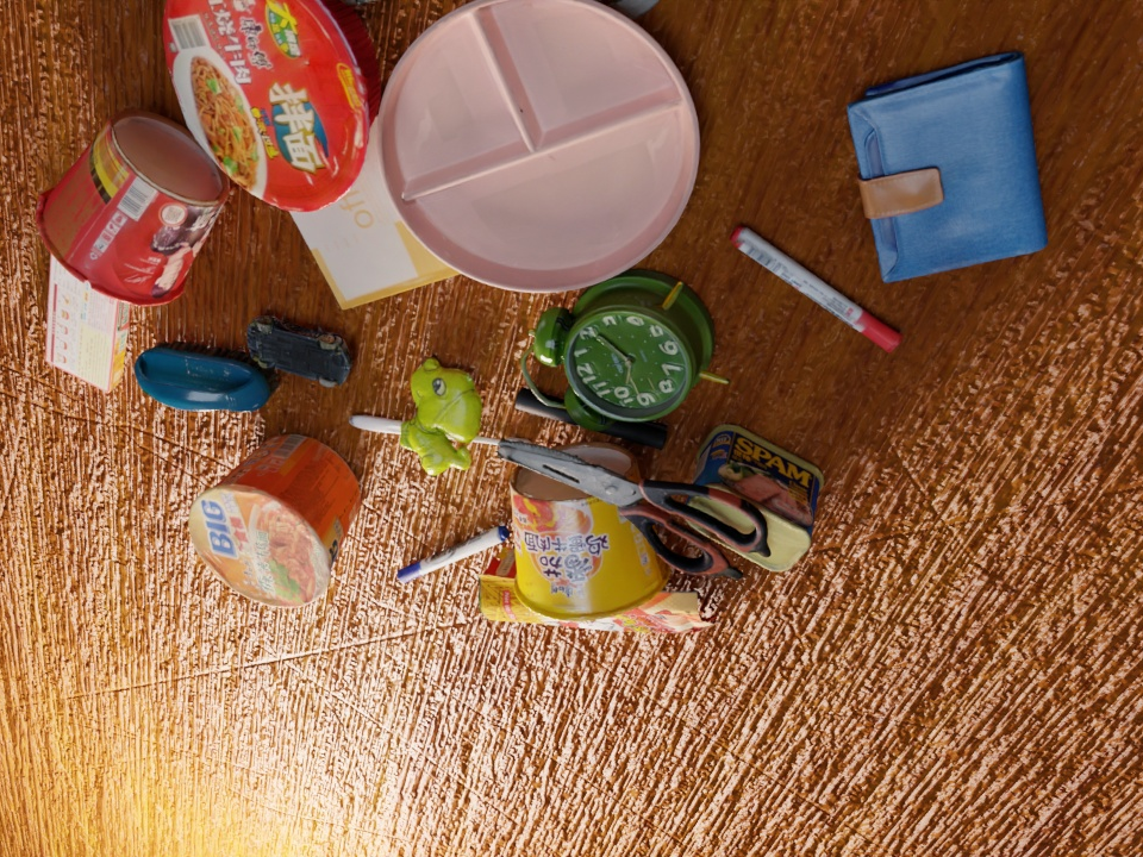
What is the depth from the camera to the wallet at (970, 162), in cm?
71.2
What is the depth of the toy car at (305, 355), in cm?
99.7
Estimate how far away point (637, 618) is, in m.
0.972
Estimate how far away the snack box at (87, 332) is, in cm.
107.2
